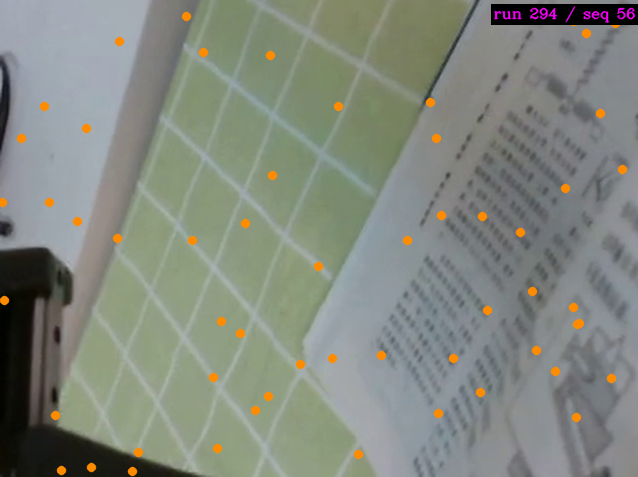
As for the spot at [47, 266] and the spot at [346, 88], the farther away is the spot at [346, 88].
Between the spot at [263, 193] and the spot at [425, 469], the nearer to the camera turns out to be the spot at [425, 469].
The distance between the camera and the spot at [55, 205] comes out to 68.6 centimeters.
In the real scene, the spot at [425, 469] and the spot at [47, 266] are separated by 14.3 centimeters, point to point.
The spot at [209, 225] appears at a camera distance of 51.0 centimeters.
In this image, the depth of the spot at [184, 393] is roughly 49.7 centimeters.
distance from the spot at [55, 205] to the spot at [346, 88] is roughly 31.5 centimeters
